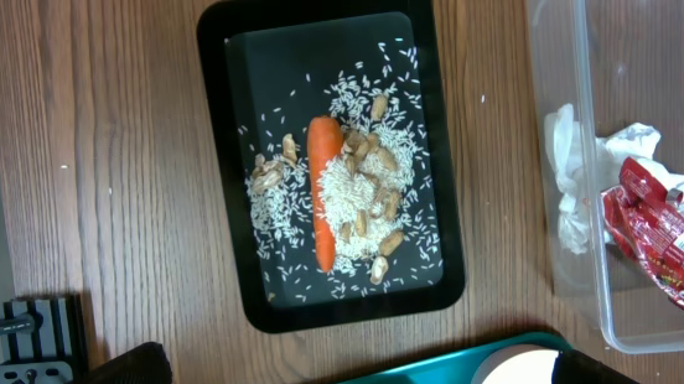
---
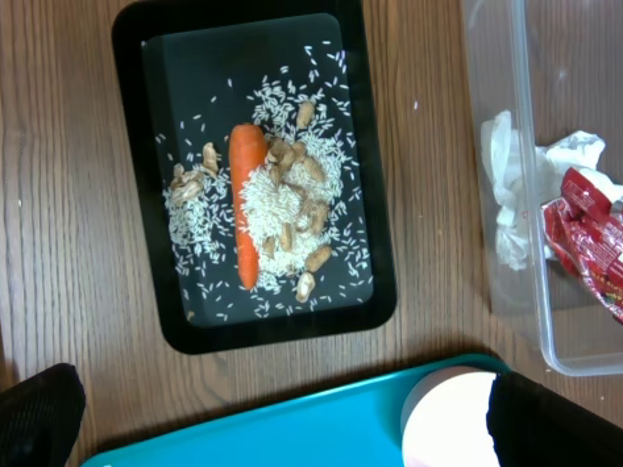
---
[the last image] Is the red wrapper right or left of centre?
right
